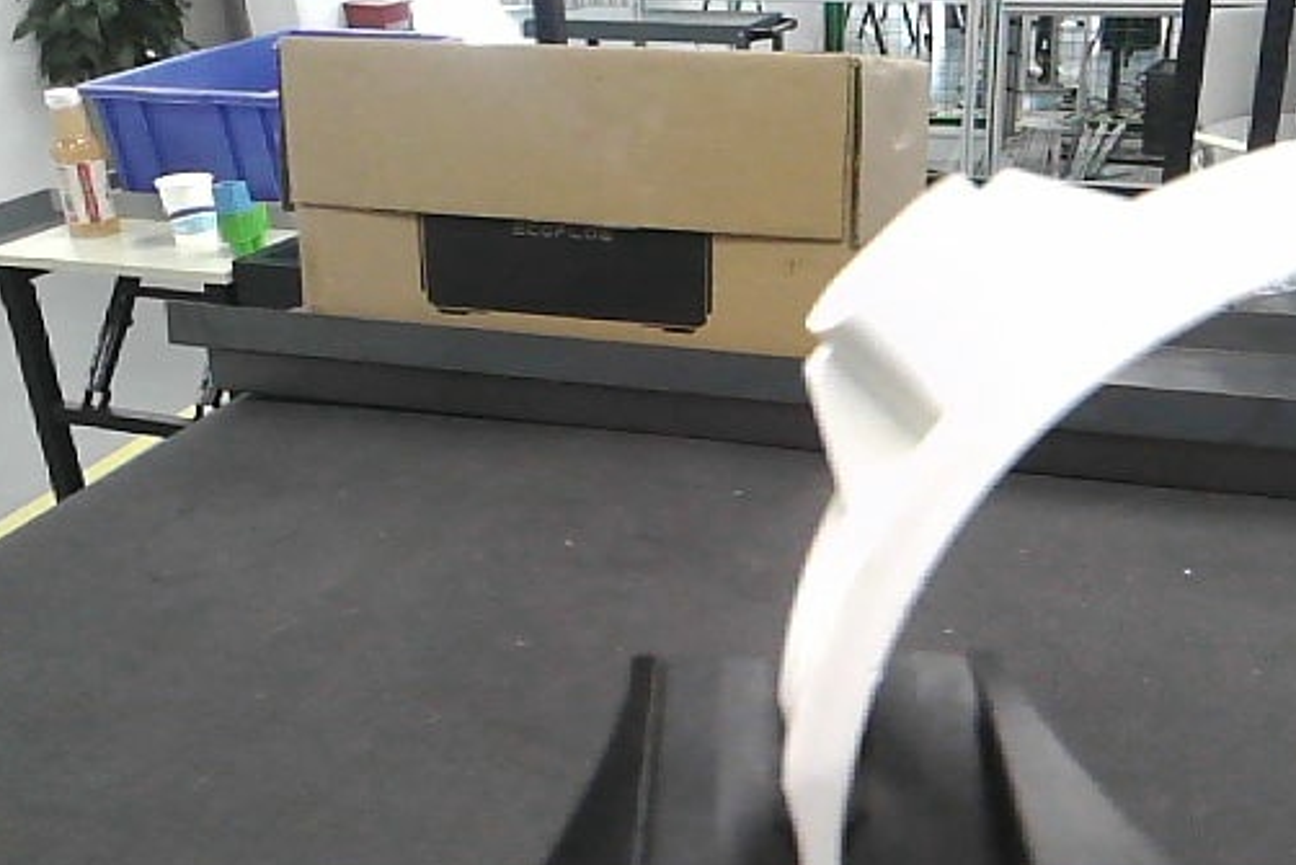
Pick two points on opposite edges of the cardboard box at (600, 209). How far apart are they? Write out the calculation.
Actual size ≈ 21.5 cm
Edges: (596, 335), (606, 49)
Size in pixels = √((606 − 596)² + (335 − 49)²) = 286 px
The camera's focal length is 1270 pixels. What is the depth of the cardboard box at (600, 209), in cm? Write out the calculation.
Depth = focal length × actual size / size in pixels = 1270 × 21.5 / 286 = 95.5 cm
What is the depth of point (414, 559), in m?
0.827
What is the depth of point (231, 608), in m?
0.781
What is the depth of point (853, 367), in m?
0.107
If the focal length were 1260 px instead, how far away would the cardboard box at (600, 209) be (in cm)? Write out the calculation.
Depth = focal length × actual size / size in pixels = 1260 × 21.5 / 286 = 94.7 cm
